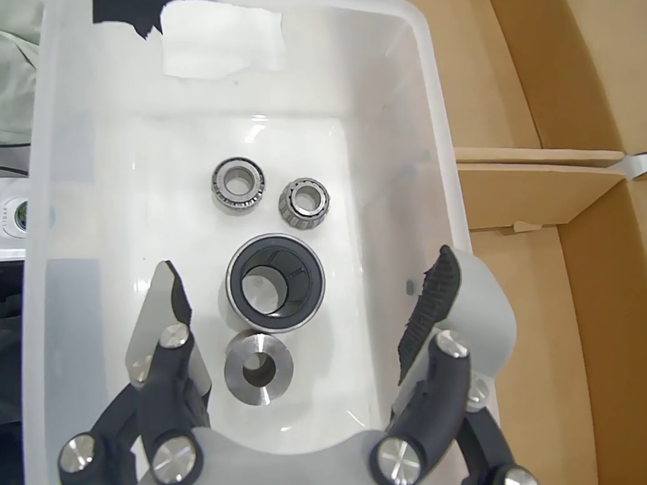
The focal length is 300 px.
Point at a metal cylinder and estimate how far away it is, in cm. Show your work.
Location: (258, 368)
Edge pixels: (252, 405), (264, 334)
Span in pixels = √((264 − 252)² + (405 − 334)²) = 72 px
Real span ≈ 3.8 cm
Depth = focal length × real span / span in pixels = 300 × 3.8 / 72 = 15.8 cm
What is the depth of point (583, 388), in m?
0.256
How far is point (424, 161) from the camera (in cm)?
16.4
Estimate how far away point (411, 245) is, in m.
0.181
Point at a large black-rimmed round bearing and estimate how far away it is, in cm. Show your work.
Location: (283, 254)
Edge pixels: (241, 248), (311, 318)
Span in pixels = √((311 − 241)² + (318 − 248)²) = 99 px
Real span ≈ 5.2 cm
Depth = focal length × real span / span in pixels = 300 × 5.2 / 99 = 15.8 cm
